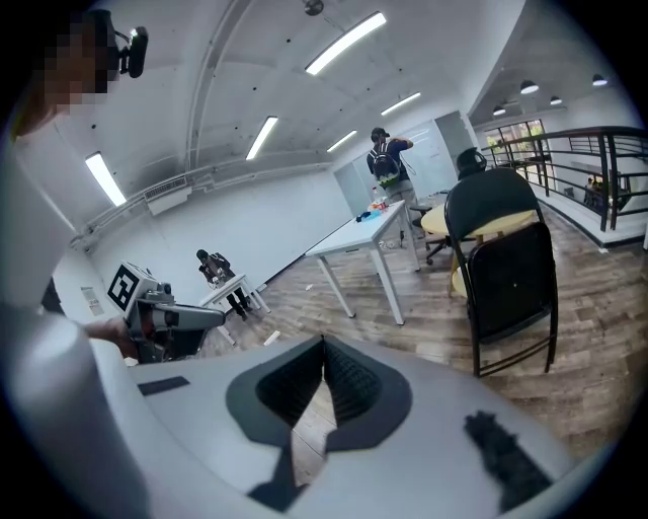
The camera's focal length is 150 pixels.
- What distance is the spot at pixel [317, 178] from the camera at? Round it.
- Looks like 18 feet.
- Which object has the greater depth, the spot at pixel [427, 215] or the spot at pixel [405, 314]?
- Looks like the spot at pixel [405, 314].
- Please tell me the depth of the spot at pixel [426, 297] as seen from the camera. Round it.
- I'd say 4 feet.
- Depth-wise, which is further back, the spot at pixel [301, 253] or the spot at pixel [201, 209]?
- The spot at pixel [301, 253].
- Please compute the straight-line distance between the spot at pixel [301, 253] and the spot at pixel [201, 209]. Round it.
- I get 10 feet.
- How far are the spot at pixel [405, 314] and the spot at pixel [192, 269] from each other? Round it.
- Straight line: 13 feet.
- Please report the distance between the lens and the spot at pixel [192, 269]. Round it.
- I'd estimate 9 feet.
